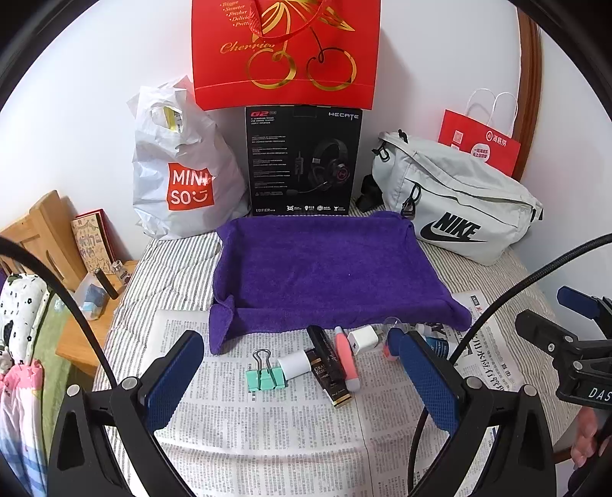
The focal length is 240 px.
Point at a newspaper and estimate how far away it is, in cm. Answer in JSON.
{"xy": [268, 432], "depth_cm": 20.3}
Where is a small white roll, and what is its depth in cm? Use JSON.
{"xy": [294, 363], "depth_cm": 24.3}
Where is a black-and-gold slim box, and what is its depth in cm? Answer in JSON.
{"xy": [330, 373], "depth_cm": 24.1}
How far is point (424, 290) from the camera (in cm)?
34.3
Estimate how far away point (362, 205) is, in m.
0.525
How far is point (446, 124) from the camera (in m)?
0.415
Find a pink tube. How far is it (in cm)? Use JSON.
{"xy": [346, 363], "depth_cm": 25.7}
